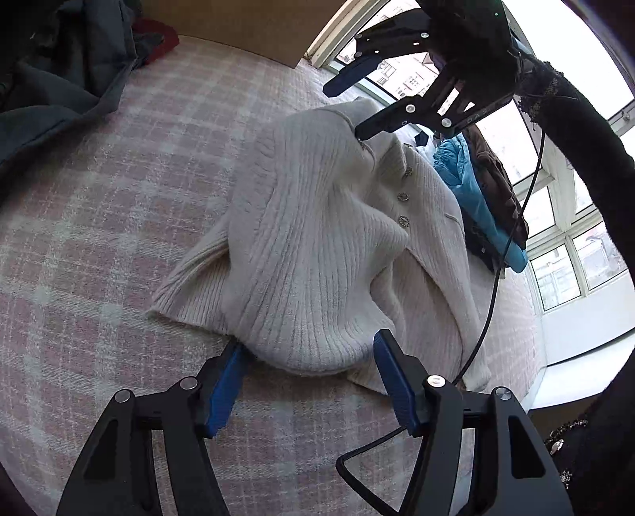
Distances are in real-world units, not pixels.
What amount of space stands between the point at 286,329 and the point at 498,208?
389mm

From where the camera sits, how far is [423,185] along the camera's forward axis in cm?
21.3

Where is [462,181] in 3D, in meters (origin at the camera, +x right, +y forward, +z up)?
(0.223, 0.301, 0.128)

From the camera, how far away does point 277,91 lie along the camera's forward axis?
25.6cm

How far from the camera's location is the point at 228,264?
124 millimetres

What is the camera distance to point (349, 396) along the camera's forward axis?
15.0 cm

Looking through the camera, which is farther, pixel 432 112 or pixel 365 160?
pixel 365 160

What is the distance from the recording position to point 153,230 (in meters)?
0.125

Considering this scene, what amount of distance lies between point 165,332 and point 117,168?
0.120 meters

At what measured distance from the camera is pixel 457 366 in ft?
0.561

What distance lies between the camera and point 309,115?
13.5 cm

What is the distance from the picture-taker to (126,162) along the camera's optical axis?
12.4 cm

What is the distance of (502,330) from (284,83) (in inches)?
23.06

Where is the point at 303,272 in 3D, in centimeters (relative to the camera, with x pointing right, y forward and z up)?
(-0.5, 11.2, -0.2)

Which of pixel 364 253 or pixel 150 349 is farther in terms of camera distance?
pixel 364 253

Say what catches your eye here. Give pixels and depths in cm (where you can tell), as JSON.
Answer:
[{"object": "black cable", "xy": [494, 293]}, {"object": "windows", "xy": [564, 270]}, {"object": "cream ribbed cardigan", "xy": [317, 238], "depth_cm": 12.3}, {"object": "pink plaid bedspread", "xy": [99, 257]}]

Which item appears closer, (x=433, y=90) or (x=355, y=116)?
(x=433, y=90)

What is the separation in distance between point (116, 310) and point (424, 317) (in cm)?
21.6
